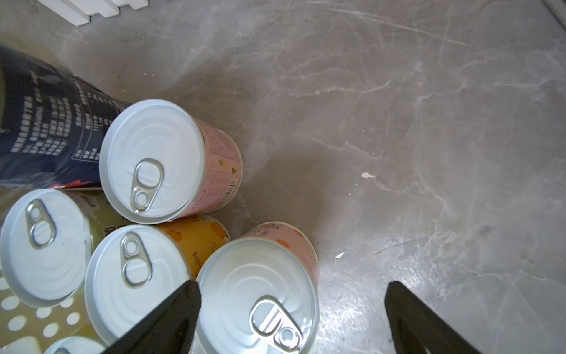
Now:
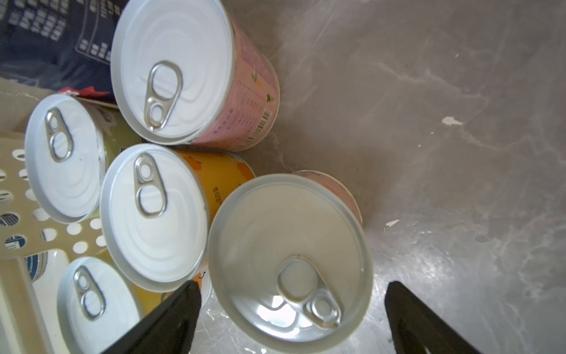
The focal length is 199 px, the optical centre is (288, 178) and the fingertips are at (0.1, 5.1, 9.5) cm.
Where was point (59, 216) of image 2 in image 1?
[35, 301]
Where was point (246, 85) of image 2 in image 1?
[215, 170]
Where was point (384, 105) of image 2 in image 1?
[321, 167]
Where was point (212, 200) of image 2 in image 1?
[192, 264]
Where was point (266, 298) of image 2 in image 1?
[243, 338]
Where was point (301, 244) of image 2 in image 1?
[267, 288]
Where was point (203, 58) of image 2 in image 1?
[180, 156]
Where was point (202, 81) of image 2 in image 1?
[180, 173]
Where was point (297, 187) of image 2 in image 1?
[259, 246]
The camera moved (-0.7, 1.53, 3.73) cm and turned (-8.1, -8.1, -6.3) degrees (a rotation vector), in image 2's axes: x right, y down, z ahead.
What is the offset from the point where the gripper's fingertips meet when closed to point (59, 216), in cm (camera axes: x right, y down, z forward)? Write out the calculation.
Match in image 1: (35, 301)
Lens distortion: small
With the camera's turn undone = (35, 301) rotated by (8.1, 8.1, 6.3) degrees = (101, 230)
Parallax in x = 101 - 59 = 42 px
Pixels from centre = 101 - 288 = -187 px
Depth = (focal length * move right - pixels from centre * move ahead) / parallax = (199 * (-0.7) - (-187) * 3.73) / 42 = (-139.3 - (-697.51)) / 42 = 558.21 / 42 = 13.3 cm
Right of the camera: about -15.4 cm
Down from the camera: about 2.4 cm
Offset = (right, down, depth) - fingertips = (-15.4, 2.4, 13.3) - (0.1, 5.1, 9.5) = (-15.5, -2.7, 3.8) cm
If I closed now, would that point be between the fingertips? no
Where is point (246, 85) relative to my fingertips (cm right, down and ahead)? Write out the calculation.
Match in image 1: (215, 170)
Lens distortion: small, but non-square pixels can throw off triangulation
Depth: about 10.4 cm
Right of the camera: about -2.2 cm
Down from the camera: about -4.5 cm
Offset = (right, down, depth) - fingertips = (-2.2, -4.5, 10.4) - (0.1, 5.1, 9.5) = (-2.3, -9.6, 0.9) cm
If I closed now, would that point be between the fingertips? no
